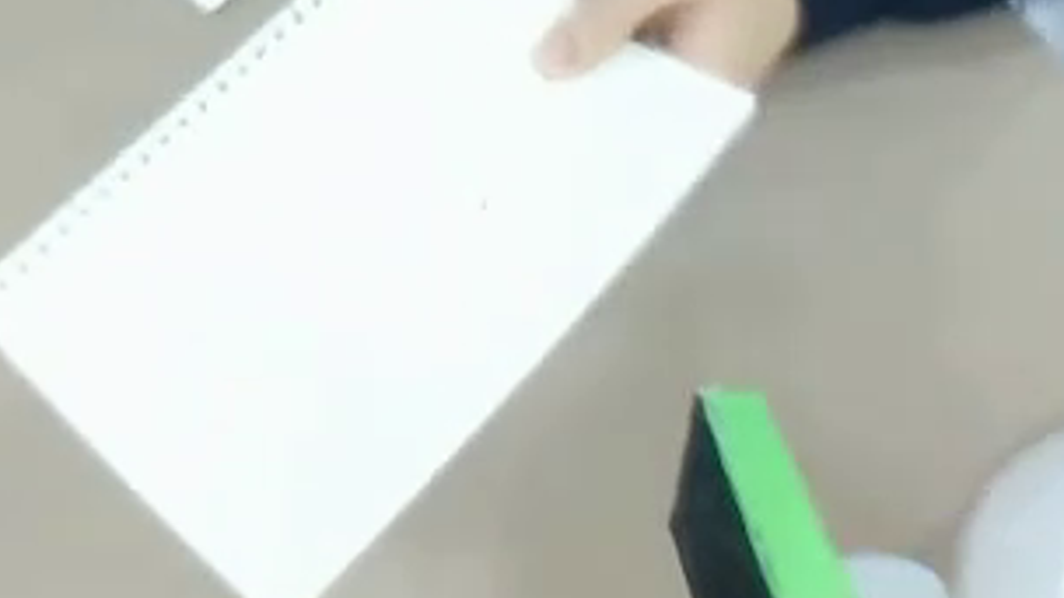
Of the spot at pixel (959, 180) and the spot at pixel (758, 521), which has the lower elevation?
the spot at pixel (959, 180)
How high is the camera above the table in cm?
49.3 centimetres
